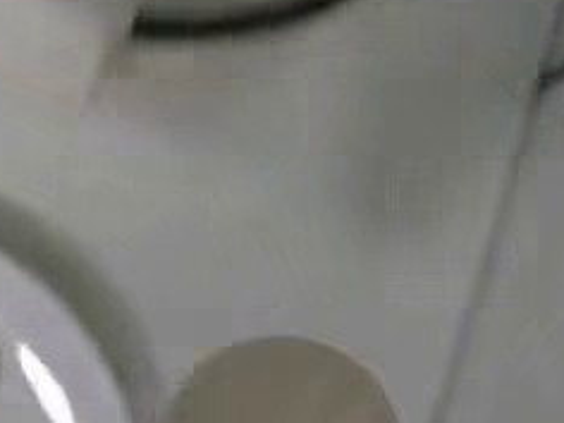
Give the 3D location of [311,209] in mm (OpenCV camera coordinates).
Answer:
(19, 0, 515)

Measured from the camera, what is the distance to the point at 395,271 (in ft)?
1.750

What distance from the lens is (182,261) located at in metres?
0.480

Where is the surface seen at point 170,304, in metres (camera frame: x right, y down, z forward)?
(-0.069, 0.058, 0.475)

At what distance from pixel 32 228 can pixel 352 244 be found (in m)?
0.206

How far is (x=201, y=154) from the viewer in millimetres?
490

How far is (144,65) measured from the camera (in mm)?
481

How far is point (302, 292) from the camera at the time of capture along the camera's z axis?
0.508 m

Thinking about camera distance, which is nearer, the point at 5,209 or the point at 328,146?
the point at 5,209

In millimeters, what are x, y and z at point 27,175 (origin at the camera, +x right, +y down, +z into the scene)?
(-148, -20, 450)

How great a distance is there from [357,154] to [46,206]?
20.5 cm

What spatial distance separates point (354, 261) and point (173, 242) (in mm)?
124

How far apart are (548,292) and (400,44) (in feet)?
0.634

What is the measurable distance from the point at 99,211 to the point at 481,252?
26.5 cm

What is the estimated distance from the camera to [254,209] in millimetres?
500

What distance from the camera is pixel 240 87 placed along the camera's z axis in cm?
50.2

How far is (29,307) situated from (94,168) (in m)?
0.090

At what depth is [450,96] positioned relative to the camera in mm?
558

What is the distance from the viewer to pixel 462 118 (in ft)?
1.839
